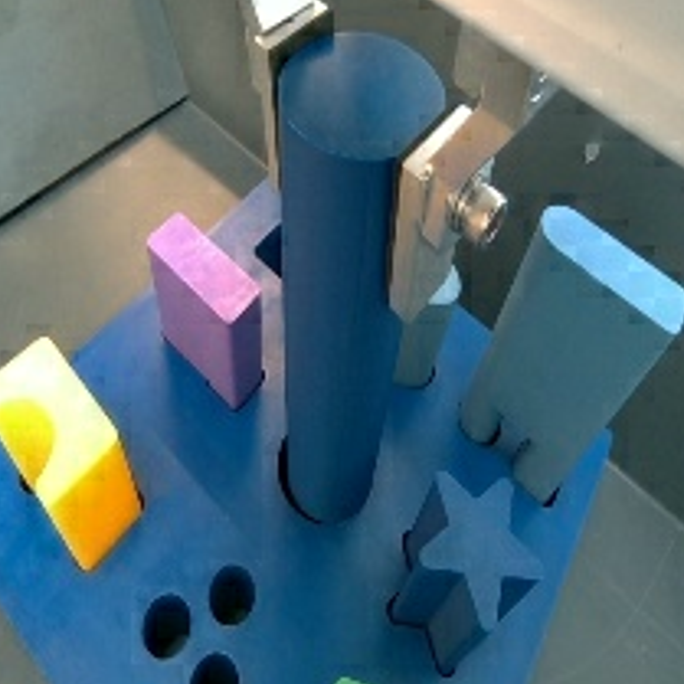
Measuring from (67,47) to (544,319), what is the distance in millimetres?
366

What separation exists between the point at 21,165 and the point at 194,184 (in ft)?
0.389

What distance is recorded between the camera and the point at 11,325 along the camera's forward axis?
1.014ft

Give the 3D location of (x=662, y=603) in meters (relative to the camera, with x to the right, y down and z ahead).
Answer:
(0.175, 0.107, 0.283)

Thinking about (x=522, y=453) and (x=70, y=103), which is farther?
(x=70, y=103)

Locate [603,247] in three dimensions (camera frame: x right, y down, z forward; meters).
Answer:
(0.093, -0.025, 0.181)

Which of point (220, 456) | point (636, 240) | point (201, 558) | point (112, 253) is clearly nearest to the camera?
point (201, 558)

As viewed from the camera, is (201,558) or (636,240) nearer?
(201,558)

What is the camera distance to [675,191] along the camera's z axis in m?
0.253

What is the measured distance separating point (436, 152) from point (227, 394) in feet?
0.522

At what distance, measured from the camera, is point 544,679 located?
25.8 centimetres

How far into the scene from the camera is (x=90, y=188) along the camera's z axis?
37.0 cm

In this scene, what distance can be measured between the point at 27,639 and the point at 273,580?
0.094 metres

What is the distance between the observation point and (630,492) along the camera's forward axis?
31.2cm

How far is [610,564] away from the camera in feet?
0.950

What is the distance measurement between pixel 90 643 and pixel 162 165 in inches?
10.87

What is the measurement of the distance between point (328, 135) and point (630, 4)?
66 mm

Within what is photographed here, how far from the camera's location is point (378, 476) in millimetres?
242

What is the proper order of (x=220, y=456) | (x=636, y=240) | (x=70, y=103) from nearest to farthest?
(x=220, y=456)
(x=636, y=240)
(x=70, y=103)

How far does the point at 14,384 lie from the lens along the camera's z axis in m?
0.183

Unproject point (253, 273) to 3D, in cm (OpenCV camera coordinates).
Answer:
(-5.0, -2.9, 28.5)

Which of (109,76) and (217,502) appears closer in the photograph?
(217,502)

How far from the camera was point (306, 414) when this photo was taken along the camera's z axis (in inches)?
7.23
